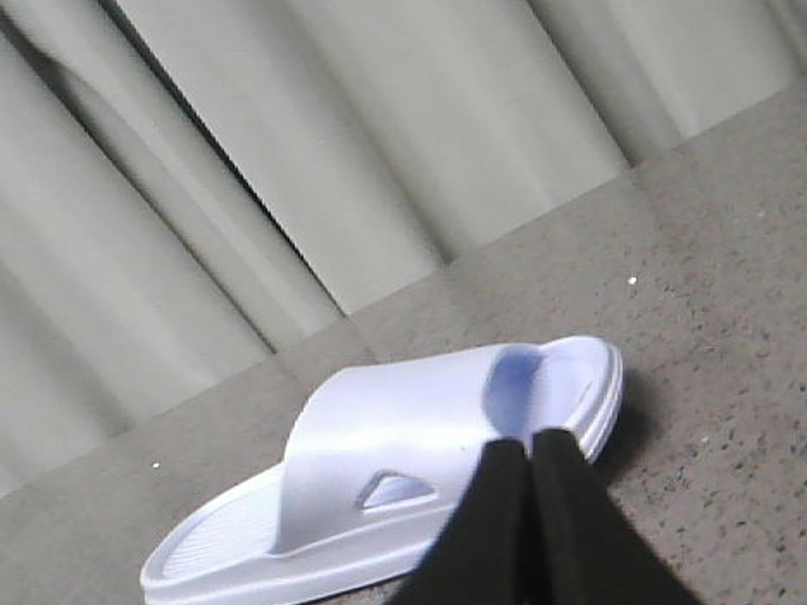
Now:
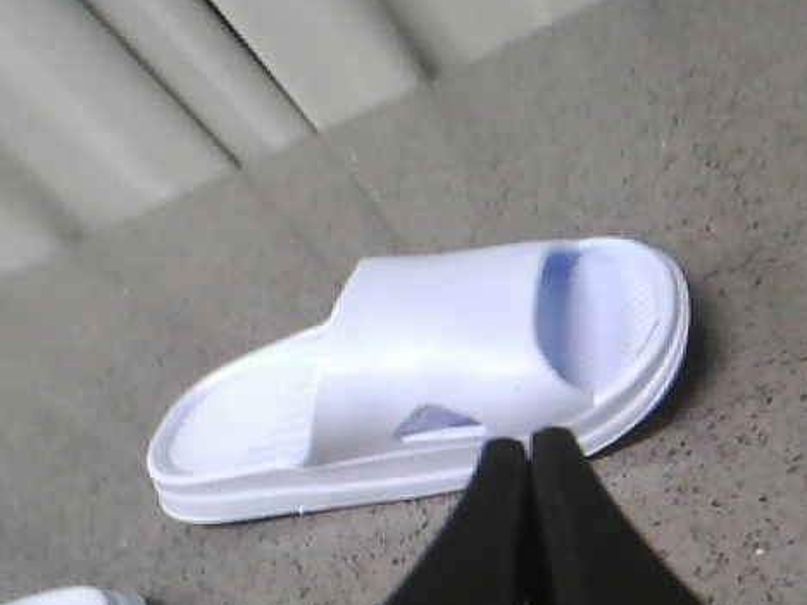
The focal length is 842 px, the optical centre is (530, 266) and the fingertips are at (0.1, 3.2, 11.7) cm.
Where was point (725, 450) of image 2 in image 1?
[652, 499]
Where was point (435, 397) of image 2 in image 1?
[391, 462]
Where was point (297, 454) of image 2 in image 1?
[269, 542]
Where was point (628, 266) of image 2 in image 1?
[578, 355]
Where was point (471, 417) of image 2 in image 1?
[424, 483]
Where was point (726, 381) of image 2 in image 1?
[661, 446]
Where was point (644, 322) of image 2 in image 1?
[582, 389]
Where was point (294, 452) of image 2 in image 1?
[267, 545]
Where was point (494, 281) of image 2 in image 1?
[452, 373]
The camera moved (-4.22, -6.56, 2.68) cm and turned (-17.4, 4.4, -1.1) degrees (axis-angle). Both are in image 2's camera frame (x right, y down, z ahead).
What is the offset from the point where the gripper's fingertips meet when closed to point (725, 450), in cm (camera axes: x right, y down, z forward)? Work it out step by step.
Same point in image 1: (652, 499)
Lens distortion: small
With the camera's turn undone = (652, 499) rotated by (17.4, -4.4, 1.1) degrees = (581, 238)
Parallax in y = 238 - 450 = -212 px
Pixels from centre = 238 - 266 = -28 px
Depth = (focal length * move down - pixels from centre * move ahead) / parallax = (842 * (-6.56) - (-28) * 2.68) / (-212) = (-5523.52 - (-75.04)) / (-212) = -5448.48 / (-212) = 25.7 cm
Right of the camera = (x - centre x) * depth / focal length = (725 - 530) * 25.7 / 842 = 6.0 cm
Down from the camera = (y - centre y) * depth / focal length = (450 - 266) * 25.7 / 842 = 5.6 cm
Offset = (right, down, depth) - fingertips = (6.0, 5.6, 25.7) - (0.1, 3.2, 11.7) = (5.9, 2.4, 14.0) cm
If I closed now, would that point be between the fingertips? no
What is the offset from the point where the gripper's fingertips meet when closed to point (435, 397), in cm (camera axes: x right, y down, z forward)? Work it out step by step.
Same point in image 1: (391, 462)
Lens distortion: small
With the camera's turn undone = (391, 462) rotated by (17.4, -4.4, 1.1) degrees = (326, 200)
Parallax in y = 200 - 397 = -197 px
Pixels from centre = 200 - 266 = -66 px
Depth = (focal length * move down - pixels from centre * move ahead) / parallax = (842 * (-6.56) - (-66) * 2.68) / (-197) = (-5523.52 - (-176.88)) / (-197) = -5346.64 / (-197) = 27.1 cm
Right of the camera = (x - centre x) * depth / focal length = (435 - 530) * 27.1 / 842 = -3.1 cm
Down from the camera = (y - centre y) * depth / focal length = (397 - 266) * 27.1 / 842 = 4.2 cm
Offset = (right, down, depth) - fingertips = (-3.1, 4.2, 27.1) - (0.1, 3.2, 11.7) = (-3.2, 1.0, 15.4) cm
If I closed now, would that point be between the fingertips? no
